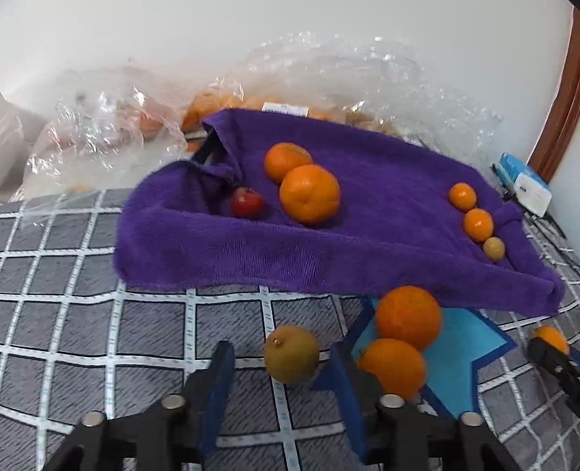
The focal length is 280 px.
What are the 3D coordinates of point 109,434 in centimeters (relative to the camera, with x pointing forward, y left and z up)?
(5.1, 5.2, -5.4)

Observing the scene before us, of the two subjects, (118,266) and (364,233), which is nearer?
(118,266)

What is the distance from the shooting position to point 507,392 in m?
0.124

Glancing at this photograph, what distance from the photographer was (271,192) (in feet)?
0.719

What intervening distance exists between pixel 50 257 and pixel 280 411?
0.606 ft

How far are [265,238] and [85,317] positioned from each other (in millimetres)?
113

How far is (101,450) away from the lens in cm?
4.3

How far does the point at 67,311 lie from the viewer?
0.120m

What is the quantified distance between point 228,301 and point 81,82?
12.60 inches

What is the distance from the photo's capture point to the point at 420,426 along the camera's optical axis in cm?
5.7

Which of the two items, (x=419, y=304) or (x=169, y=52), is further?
(x=169, y=52)

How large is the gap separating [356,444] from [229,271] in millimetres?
111

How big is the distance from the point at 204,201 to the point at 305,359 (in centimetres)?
12.0

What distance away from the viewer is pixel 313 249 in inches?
5.73

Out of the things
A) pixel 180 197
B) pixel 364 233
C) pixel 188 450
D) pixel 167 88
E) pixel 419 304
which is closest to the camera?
pixel 188 450

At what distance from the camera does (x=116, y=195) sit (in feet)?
0.630

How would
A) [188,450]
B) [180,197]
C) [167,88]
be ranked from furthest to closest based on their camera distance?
[167,88], [180,197], [188,450]

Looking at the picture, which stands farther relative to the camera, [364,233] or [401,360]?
[364,233]

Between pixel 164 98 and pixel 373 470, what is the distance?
36.6 cm

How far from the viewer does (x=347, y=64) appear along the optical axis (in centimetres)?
33.9

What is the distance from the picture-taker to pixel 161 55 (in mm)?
331

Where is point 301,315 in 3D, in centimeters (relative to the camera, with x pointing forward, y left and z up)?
(14.9, -0.6, -4.4)

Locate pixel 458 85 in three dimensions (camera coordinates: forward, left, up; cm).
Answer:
(39.6, -31.3, 29.5)
